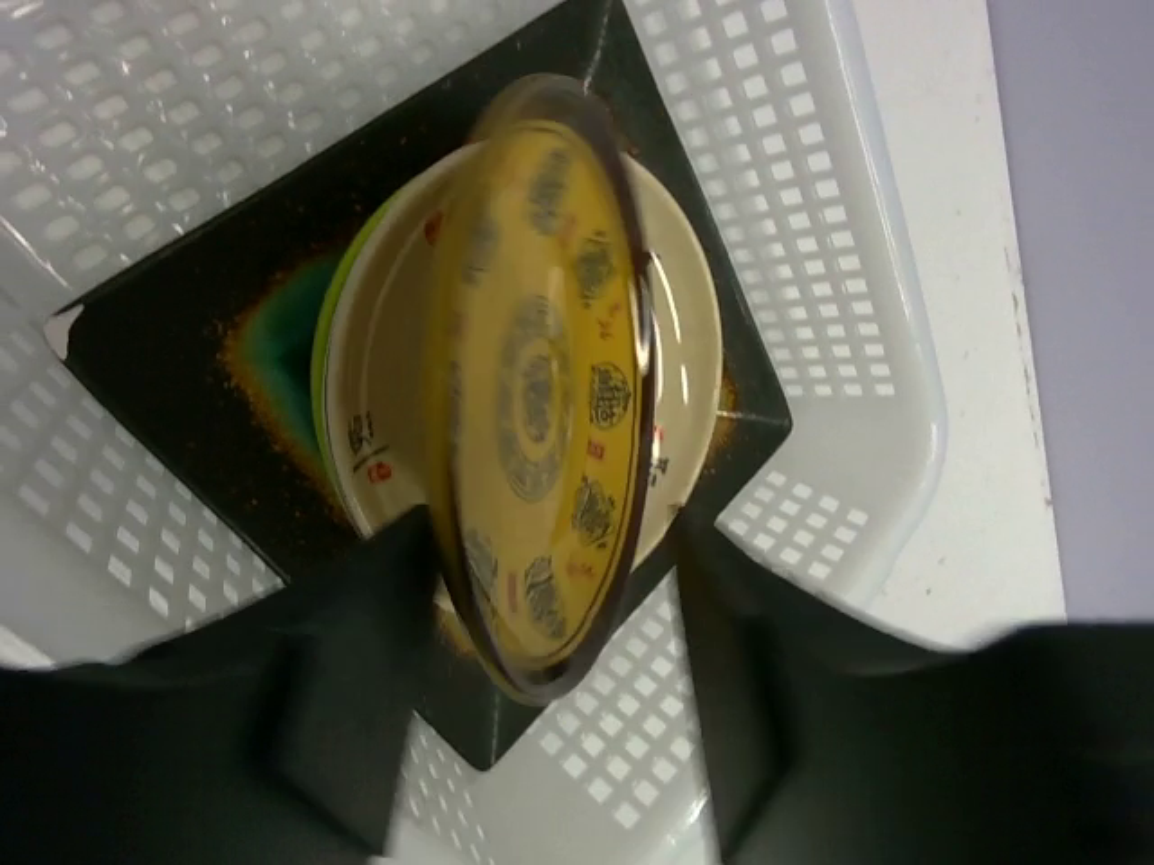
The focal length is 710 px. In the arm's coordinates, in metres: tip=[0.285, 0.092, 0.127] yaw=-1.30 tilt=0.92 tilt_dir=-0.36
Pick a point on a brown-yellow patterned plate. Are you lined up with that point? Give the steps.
Brown-yellow patterned plate: at (541, 388)
Spot straight below the gripper: (536, 512)
Offset right in the picture ≈ 0.003 m
Offset up in the picture ≈ 0.027 m
Picture right, in the arm's axes = (cos(yaw), sin(yaw)) = (cos(-1.30), sin(-1.30)) = (0.267, -0.964)
Picture up, in the arm's axes = (-sin(yaw), cos(yaw)) = (0.964, 0.267)
Move = offset right × picture right + offset up × picture up = 0.003 × (0.267, -0.964) + 0.027 × (0.964, 0.267) = (0.027, 0.004) m
Target = tip + move = (0.285, 0.092) + (0.027, 0.004) = (0.312, 0.096) m
Length of the move = √(0.027² + 0.004²) = 0.027 m
Lined up (within 0.02 m)? 0.027 ≥ 0.02, so no
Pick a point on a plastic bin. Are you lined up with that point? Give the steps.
Plastic bin: at (848, 325)
Spot straight below the gripper: (536, 512)
Offset right in the picture ≈ 0.173 m
Offset up in the picture ≈ 0.036 m
Picture right, in the arm's axes = (cos(yaw), sin(yaw)) = (cos(-1.30), sin(-1.30)) = (0.267, -0.964)
Picture up, in the arm's axes = (-sin(yaw), cos(yaw)) = (0.964, 0.267)
Move = offset right × picture right + offset up × picture up = 0.173 × (0.267, -0.964) + 0.036 × (0.964, 0.267) = (0.081, -0.157) m
Target = tip + move = (0.285, 0.092) + (0.081, -0.157) = (0.366, -0.065) m
Length of the move = √(0.081² + (-0.157)²) = 0.177 m
Lined up (within 0.02 m)? 0.177 ≥ 0.02, so no
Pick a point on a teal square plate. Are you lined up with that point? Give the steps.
Teal square plate: at (181, 361)
Spot straight below the gripper: (536, 512)
Offset right in the picture ≈ -0.055 m
Offset up in the picture ≈ 0.031 m
Picture right, in the arm's axes = (cos(yaw), sin(yaw)) = (cos(-1.30), sin(-1.30)) = (0.267, -0.964)
Picture up, in the arm's axes = (-sin(yaw), cos(yaw)) = (0.964, 0.267)
Move = offset right × picture right + offset up × picture up = -0.055 × (0.267, -0.964) + 0.031 × (0.964, 0.267) = (0.015, 0.061) m
Target = tip + move = (0.285, 0.092) + (0.015, 0.061) = (0.300, 0.153) m
Length of the move = √(0.015² + 0.061²) = 0.063 m
Lined up (within 0.02 m)? 0.063 ≥ 0.02, so no
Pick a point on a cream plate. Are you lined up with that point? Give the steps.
Cream plate: at (695, 325)
Spot straight below the gripper: (536, 512)
Offset right in the picture ≈ 0.096 m
Offset up in the picture ≈ 0.038 m
Picture right, in the arm's axes = (cos(yaw), sin(yaw)) = (cos(-1.30), sin(-1.30)) = (0.267, -0.964)
Picture up, in the arm's axes = (-sin(yaw), cos(yaw)) = (0.964, 0.267)
Move = offset right × picture right + offset up × picture up = 0.096 × (0.267, -0.964) + 0.038 × (0.964, 0.267) = (0.062, -0.082) m
Target = tip + move = (0.285, 0.092) + (0.062, -0.082) = (0.347, 0.010) m
Length of the move = √(0.062² + (-0.082)²) = 0.103 m
Lined up (within 0.02 m)? 0.103 ≥ 0.02, so no
